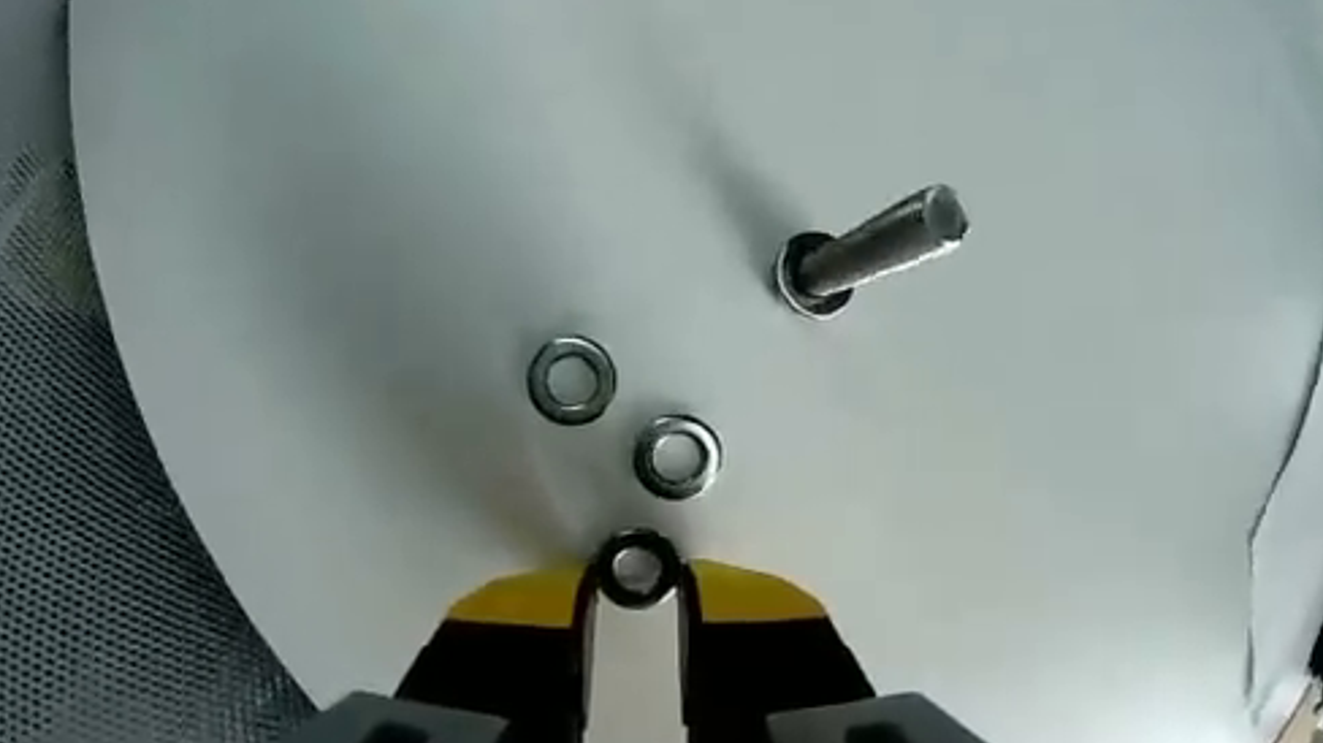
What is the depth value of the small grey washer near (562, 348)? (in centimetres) Around 12.6cm.
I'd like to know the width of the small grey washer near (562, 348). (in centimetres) Around 2.0cm.
